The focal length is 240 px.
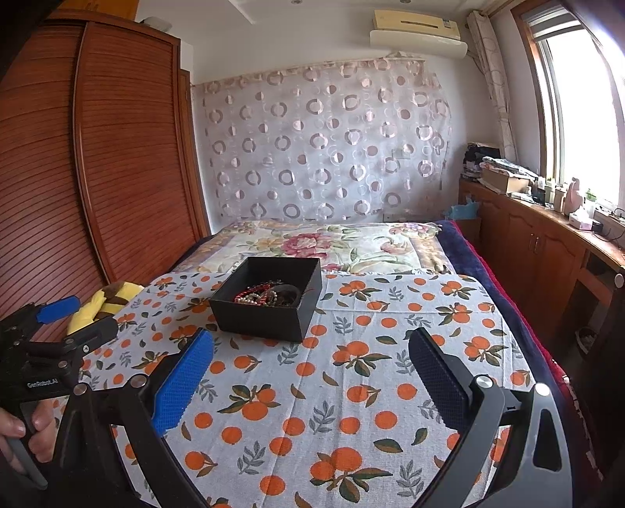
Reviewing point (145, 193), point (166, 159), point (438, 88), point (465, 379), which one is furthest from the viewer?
point (438, 88)

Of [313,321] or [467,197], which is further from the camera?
[467,197]

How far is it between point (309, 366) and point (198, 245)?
125.4 cm

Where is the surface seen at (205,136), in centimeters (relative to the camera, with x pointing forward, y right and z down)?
(195.5, -103.4, -123.8)

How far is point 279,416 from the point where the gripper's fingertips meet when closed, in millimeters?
138

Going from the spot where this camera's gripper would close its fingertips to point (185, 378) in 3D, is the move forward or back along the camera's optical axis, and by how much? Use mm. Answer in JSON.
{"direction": "back", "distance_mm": 49}

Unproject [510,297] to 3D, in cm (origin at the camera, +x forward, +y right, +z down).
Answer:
(113.8, 127.9, 21.7)

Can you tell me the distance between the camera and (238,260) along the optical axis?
1.12 meters

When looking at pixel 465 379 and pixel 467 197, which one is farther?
pixel 467 197

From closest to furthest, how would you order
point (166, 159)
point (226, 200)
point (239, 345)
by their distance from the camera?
point (239, 345)
point (166, 159)
point (226, 200)

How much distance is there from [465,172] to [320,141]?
52.89 inches

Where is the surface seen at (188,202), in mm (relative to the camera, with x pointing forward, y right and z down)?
(1270, -727, -363)

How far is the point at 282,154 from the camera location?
197.7 centimetres

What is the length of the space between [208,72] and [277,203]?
1.58m

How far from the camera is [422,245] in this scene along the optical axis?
1.12 m

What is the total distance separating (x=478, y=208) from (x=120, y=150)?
228.2 centimetres

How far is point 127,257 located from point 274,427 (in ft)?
3.32

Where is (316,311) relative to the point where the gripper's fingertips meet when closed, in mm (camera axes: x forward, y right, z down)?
(215, 7, 33)

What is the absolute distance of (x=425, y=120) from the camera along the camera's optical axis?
1.63 metres

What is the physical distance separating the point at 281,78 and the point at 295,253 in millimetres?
1659

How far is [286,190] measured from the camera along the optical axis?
6.976 ft

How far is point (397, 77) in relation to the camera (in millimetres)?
1502

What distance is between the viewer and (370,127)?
1.76m

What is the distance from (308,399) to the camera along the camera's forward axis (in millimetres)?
217

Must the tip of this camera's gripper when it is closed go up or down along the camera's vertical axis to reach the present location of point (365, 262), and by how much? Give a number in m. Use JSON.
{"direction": "up", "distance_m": 0.042}

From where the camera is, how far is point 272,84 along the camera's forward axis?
5.524ft

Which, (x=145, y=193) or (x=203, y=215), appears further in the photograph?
(x=203, y=215)
